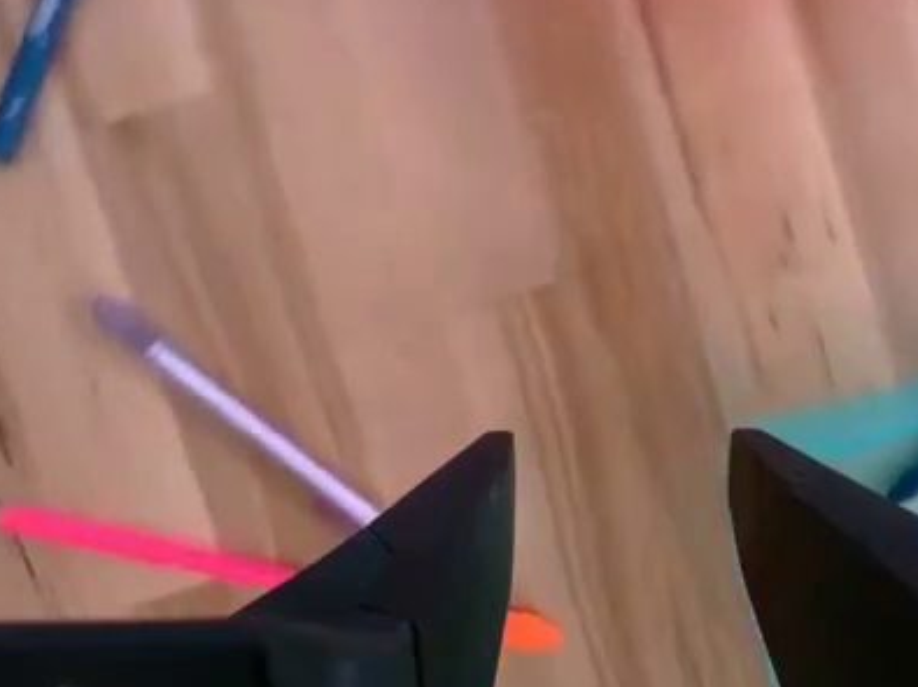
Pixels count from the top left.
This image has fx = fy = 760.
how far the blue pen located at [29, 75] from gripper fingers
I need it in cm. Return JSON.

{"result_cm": 22.6}

